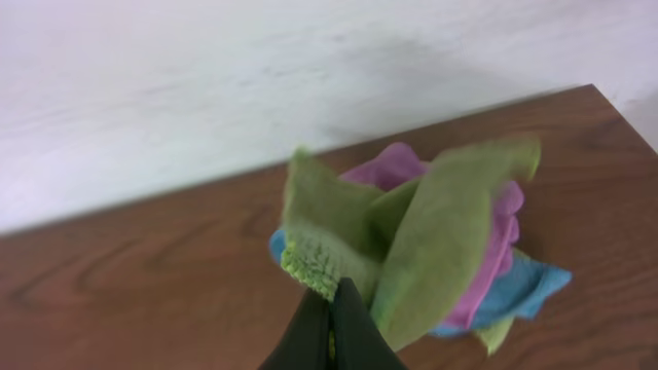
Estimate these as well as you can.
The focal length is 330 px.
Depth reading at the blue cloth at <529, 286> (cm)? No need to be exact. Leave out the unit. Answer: 33
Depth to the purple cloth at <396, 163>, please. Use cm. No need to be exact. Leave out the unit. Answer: 39
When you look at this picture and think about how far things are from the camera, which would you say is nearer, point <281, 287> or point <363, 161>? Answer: point <281, 287>
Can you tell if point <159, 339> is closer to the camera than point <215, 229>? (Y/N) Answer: Y
